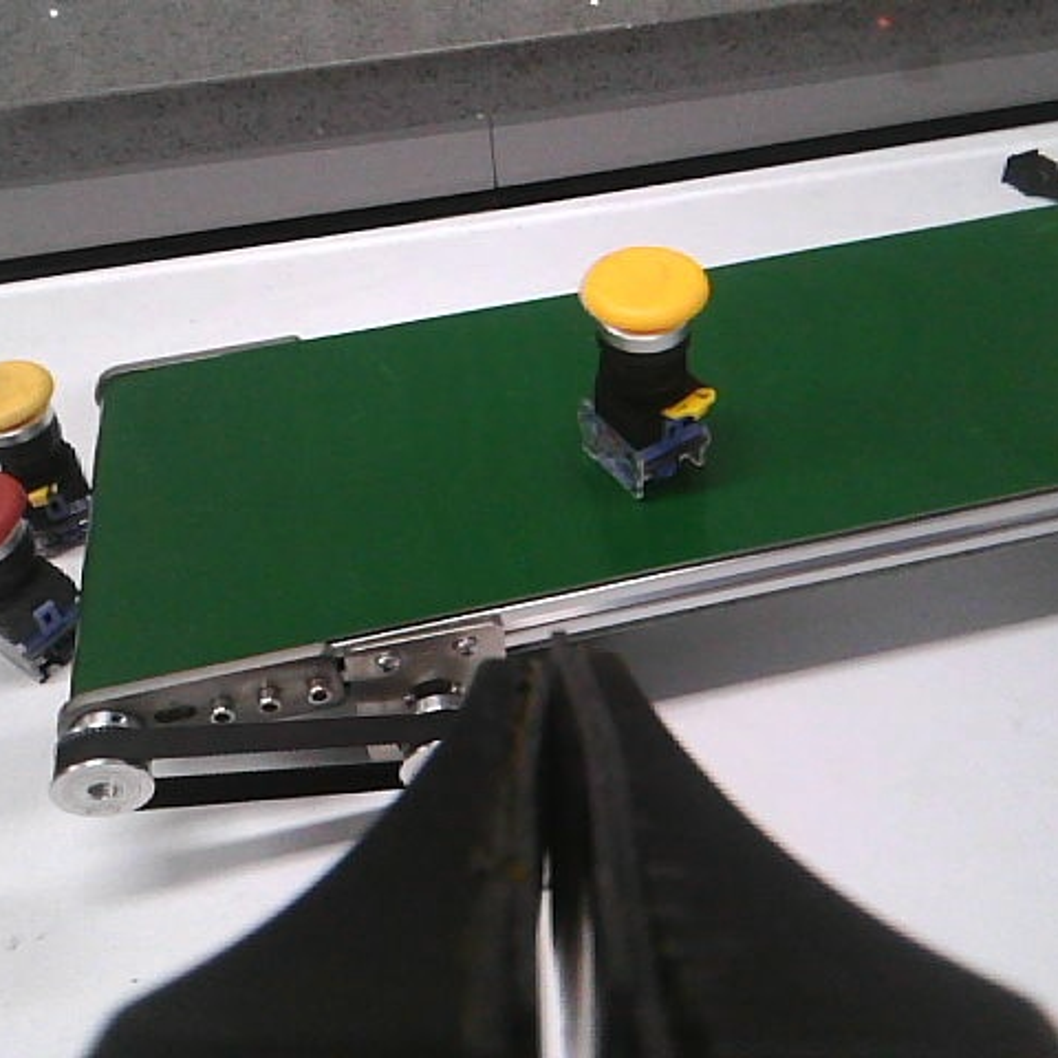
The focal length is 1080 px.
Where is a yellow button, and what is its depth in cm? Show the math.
Location: (642, 287)
Endpoints: (583, 289), (708, 289)
Size in the image = 708 - 583 = 125 px
True size ≈ 3.7 cm
Depth = focal length × true size / size in the image = 1080 × 3.7 / 125 = 32.0 cm
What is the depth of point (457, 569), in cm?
34.3
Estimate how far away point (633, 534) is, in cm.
34.8
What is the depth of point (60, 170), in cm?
55.7
